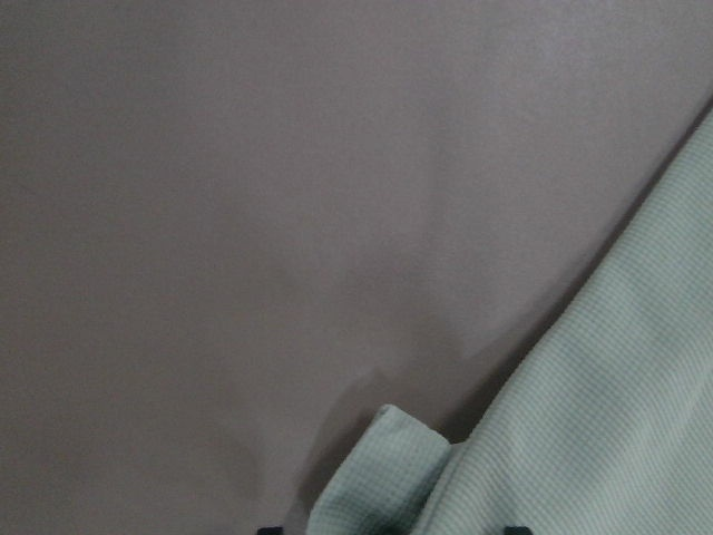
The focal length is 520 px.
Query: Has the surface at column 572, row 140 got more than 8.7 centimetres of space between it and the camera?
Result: yes
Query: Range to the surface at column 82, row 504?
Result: approx. 15.9 centimetres
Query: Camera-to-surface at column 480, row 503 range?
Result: approx. 16.1 centimetres
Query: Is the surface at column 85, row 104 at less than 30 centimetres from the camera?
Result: yes
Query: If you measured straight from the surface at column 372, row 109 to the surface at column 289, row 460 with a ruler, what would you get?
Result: approx. 11.6 centimetres
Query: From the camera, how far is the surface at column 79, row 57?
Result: approx. 15.2 centimetres
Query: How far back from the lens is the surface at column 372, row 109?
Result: approx. 16.4 centimetres
